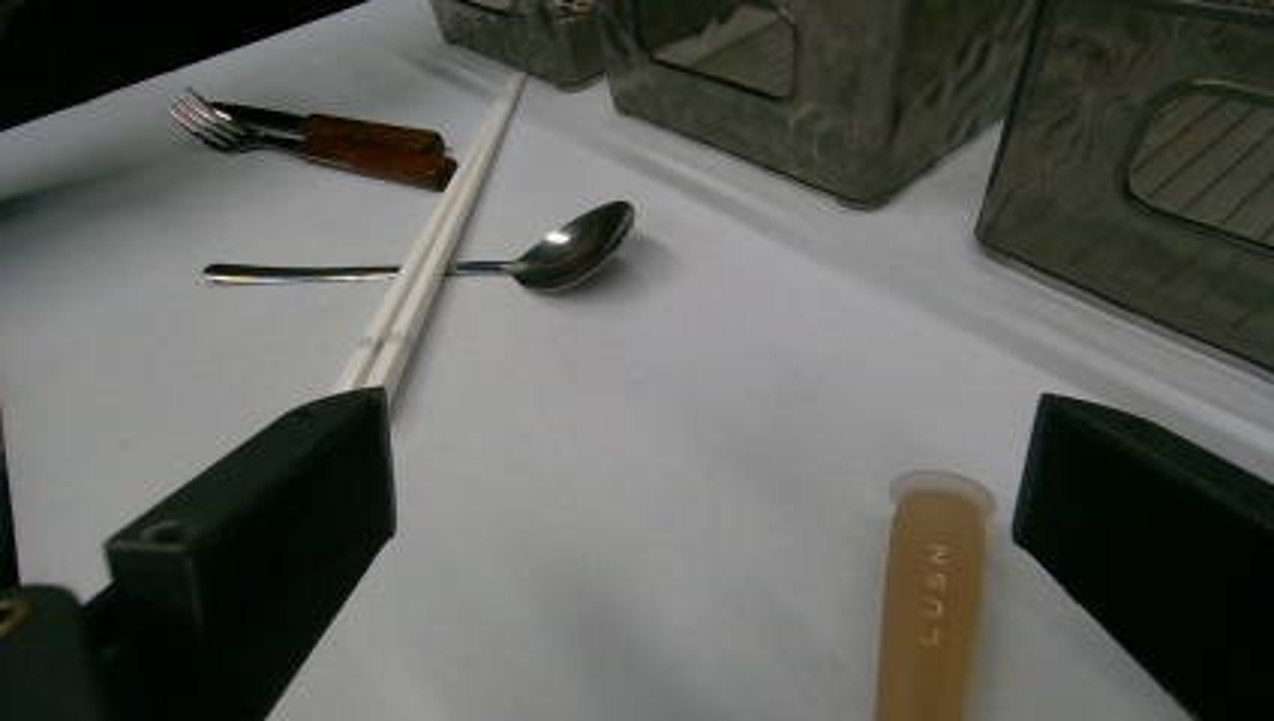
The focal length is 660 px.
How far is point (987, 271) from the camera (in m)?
0.196
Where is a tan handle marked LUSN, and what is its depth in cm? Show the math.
Position in the image: (929, 599)
Edge pixels: (886, 594), (981, 601)
Span in pixels = √((981 - 886)² + (601 - 594)²) = 95 px
True span ≈ 1.7 cm
Depth = focal length × true span / span in pixels = 660 × 1.7 / 95 = 11.8 cm
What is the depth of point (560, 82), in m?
0.337
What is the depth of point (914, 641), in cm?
11.8
